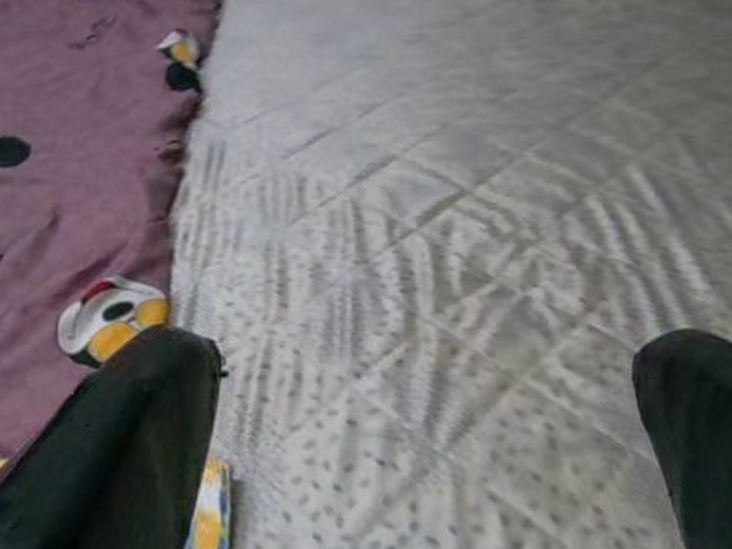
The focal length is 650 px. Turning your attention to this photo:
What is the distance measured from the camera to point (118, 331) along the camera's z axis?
1.700 ft

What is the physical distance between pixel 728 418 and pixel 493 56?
2.996 feet

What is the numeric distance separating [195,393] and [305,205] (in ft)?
1.927

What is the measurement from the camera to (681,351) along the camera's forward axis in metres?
0.092

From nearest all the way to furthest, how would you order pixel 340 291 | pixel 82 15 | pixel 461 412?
1. pixel 461 412
2. pixel 340 291
3. pixel 82 15

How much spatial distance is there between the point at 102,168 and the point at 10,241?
0.124m

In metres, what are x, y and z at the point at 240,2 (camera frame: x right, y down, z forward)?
(-0.195, -0.420, 1.041)

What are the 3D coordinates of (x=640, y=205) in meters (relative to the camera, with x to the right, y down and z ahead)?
(0.286, -0.071, 0.677)

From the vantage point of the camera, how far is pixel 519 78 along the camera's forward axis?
87.8 cm

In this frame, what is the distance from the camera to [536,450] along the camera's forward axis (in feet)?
1.506

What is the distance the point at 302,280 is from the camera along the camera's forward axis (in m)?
0.590

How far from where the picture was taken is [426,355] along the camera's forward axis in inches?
20.68

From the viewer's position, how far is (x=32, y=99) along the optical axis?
0.775 meters

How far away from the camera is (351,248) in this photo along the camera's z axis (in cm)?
62.2

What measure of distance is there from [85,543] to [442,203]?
631 millimetres

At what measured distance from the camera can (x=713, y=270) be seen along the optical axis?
60.4 cm

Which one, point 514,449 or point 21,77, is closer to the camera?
point 514,449

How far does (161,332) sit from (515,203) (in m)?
0.619

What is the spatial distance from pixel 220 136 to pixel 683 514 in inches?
28.82

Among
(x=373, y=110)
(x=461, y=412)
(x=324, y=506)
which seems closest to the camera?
(x=324, y=506)

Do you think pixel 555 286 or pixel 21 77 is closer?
pixel 555 286

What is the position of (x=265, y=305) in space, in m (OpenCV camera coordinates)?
(-0.087, 0.028, 0.566)

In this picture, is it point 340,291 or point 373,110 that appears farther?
point 373,110
